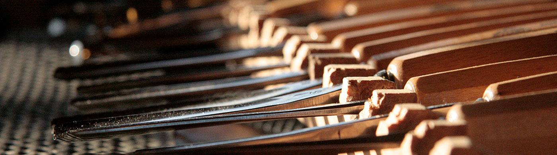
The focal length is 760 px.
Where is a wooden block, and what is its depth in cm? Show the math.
Position in the image: (404, 118)
Opposite edges: (375, 130), (429, 110)
Size in pixels = sqrt((429 - 375)**2 + (130 - 110)**2) = 58 px
Actual size ~ 1.3 cm
Depth = focal length * actual size / size in pixels = 760 * 1.3 / 58 = 17.0 cm
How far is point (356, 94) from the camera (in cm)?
19.8
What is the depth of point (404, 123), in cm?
17.2
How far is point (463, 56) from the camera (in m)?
0.21
